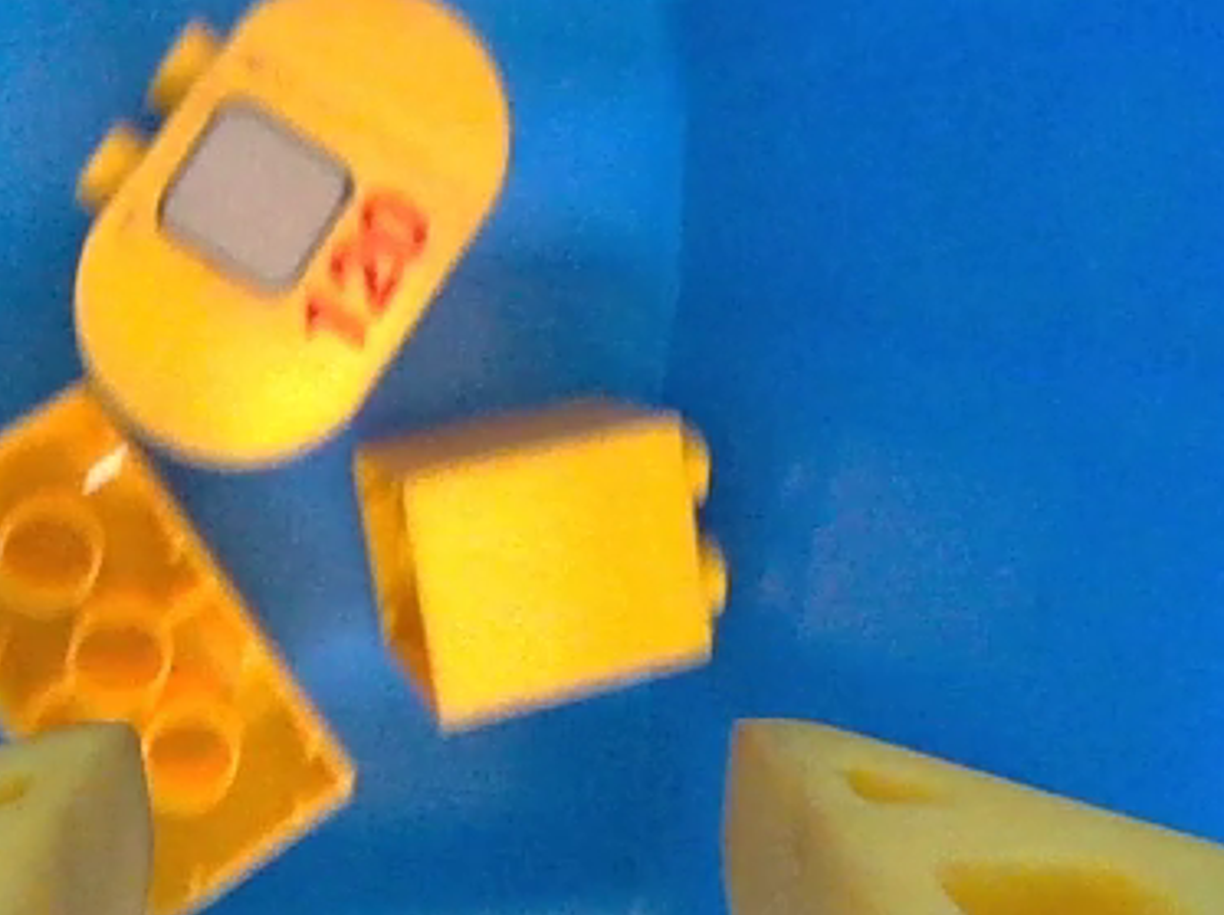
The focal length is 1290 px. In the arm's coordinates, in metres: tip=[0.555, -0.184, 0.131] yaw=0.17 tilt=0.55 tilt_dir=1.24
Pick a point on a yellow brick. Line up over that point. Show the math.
Yellow brick: at (543, 562)
Going straight down, the gripper lands at: (239, 566)
Error right in the image ≈ 0.035 m
Error up in the image ≈ 0.003 m
Image right, in the arm's axes = (cos(yaw), sin(yaw)) = (cos(0.17), sin(0.17)) = (0.986, 0.169)
Image up, in the arm's axes = (-sin(yaw), cos(yaw)) = (-0.169, 0.986)
Move = error right · image right + error up · image up = 0.035 · (0.986, 0.169) + 0.003 · (-0.169, 0.986) = (0.034, 0.009) m
Target = tip + move = (0.555, -0.184) + (0.034, 0.009) = (0.589, -0.175) m
Distance to move = √(0.034² + 0.009²) = 0.035 m
Lined up before the move (within 0.02 m)? 0.035 ≥ 0.02, so no
